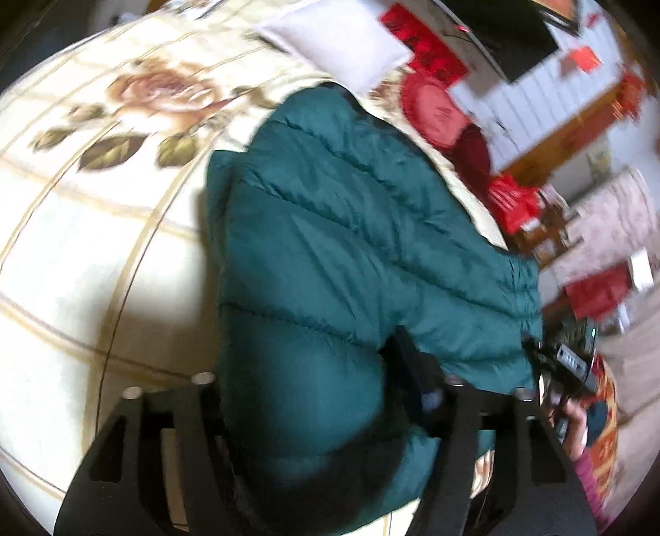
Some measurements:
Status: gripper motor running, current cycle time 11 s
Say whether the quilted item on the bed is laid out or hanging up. Laid out
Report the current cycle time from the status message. 11 s
Checking: how far is point x=166, y=165 from my camera right now (inches)? Number only. 7
What's the depth of the green puffer jacket @ x=330, y=248 in this frame (inches)? Number only. 4
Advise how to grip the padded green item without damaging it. Pinch a fold of fabric gently
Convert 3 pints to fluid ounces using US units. Three US pints equal 48 US fluid ounces.
Please tell me the depth of point x=171, y=126 as seen from the camera. (in inches) Number only. 7
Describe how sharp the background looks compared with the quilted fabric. The background is blurrier than the quilted fabric.
